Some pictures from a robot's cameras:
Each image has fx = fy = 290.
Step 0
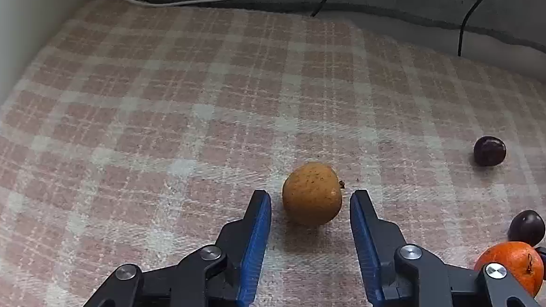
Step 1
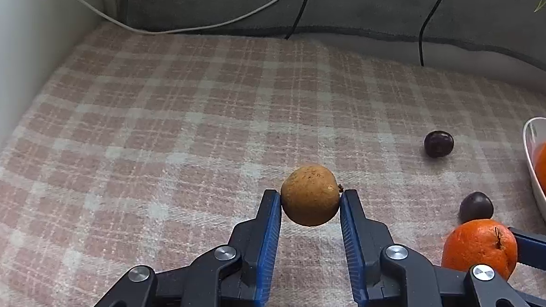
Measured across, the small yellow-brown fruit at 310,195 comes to 2.7 centimetres.
